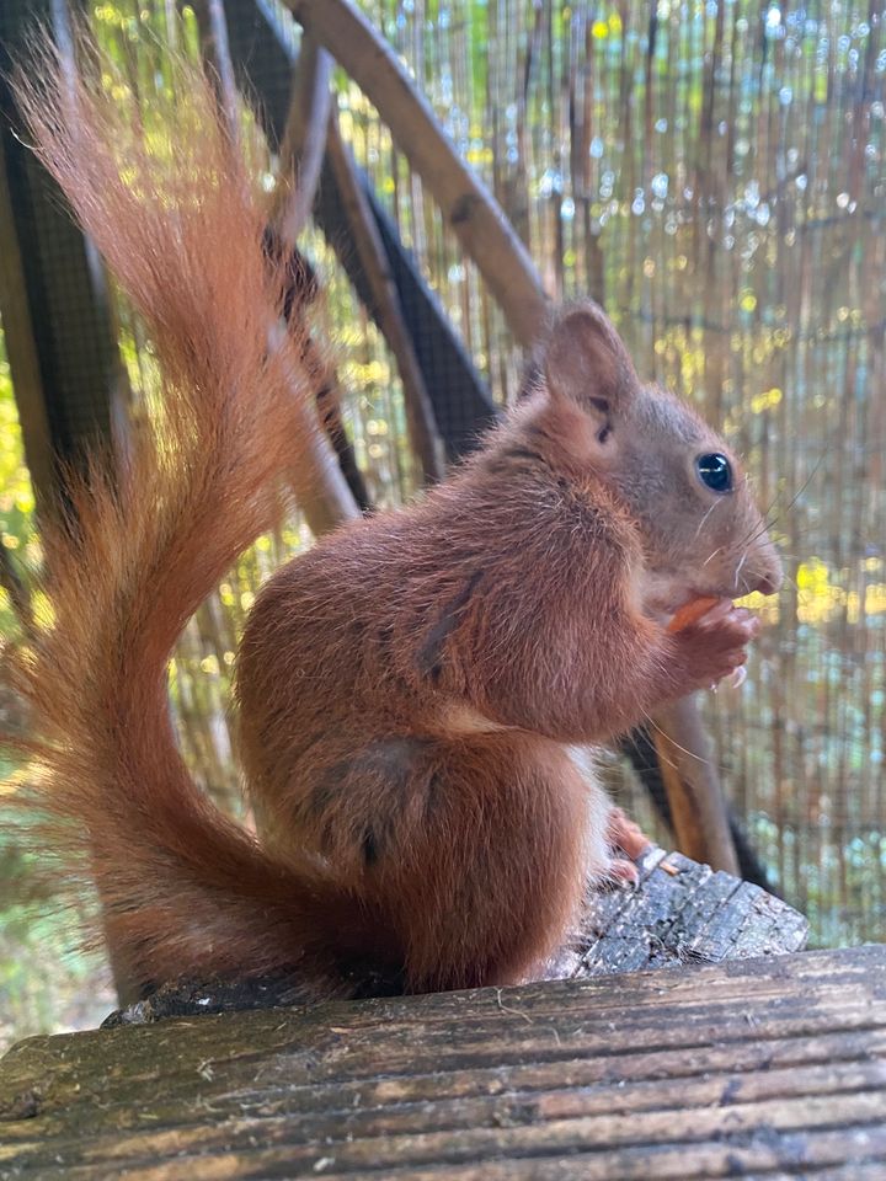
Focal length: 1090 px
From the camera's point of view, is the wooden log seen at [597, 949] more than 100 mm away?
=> yep
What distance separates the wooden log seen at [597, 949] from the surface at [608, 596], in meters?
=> around 0.060 m
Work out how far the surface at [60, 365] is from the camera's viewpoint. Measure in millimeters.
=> around 205 mm
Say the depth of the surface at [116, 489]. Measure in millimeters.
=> around 161 mm
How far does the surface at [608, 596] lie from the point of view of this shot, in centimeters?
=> around 17.5 cm
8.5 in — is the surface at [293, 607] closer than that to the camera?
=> yep
